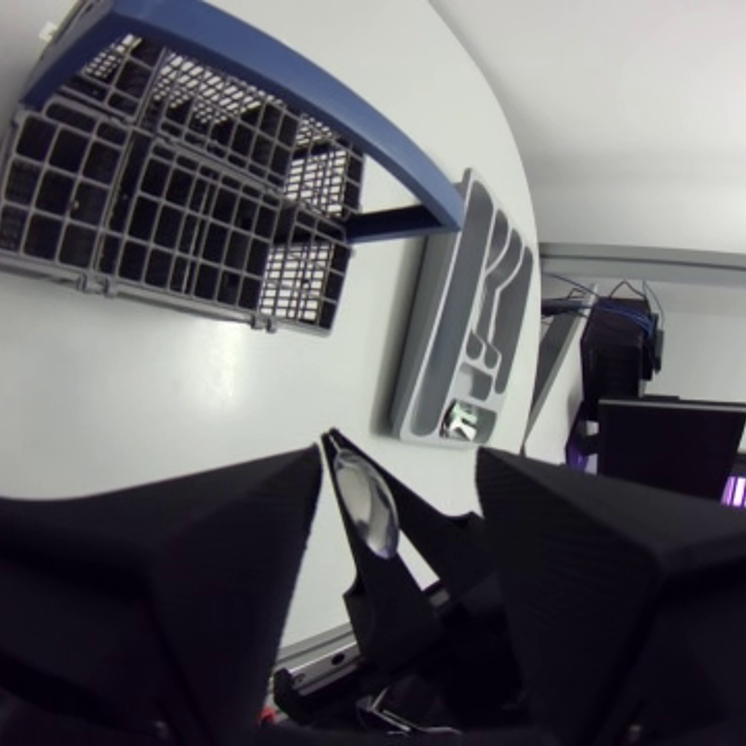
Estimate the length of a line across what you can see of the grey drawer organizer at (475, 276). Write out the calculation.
Physical span ~ 35.2 cm
Edges: (435, 445), (495, 201)
Span in the image = sqrt((495 - 435)**2 + (445 - 201)**2) = 251 px
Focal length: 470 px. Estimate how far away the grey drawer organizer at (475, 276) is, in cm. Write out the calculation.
Distance = focal length * physical span / span in the image = 470 * 35.2 / 251 = 65.9 cm
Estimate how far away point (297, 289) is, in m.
0.278
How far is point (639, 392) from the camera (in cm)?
135.8
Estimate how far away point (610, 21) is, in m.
0.539
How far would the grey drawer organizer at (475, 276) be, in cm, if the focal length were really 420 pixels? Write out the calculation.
Distance = focal length * physical span / span in the image = 420 * 35.2 / 251 = 58.9 cm
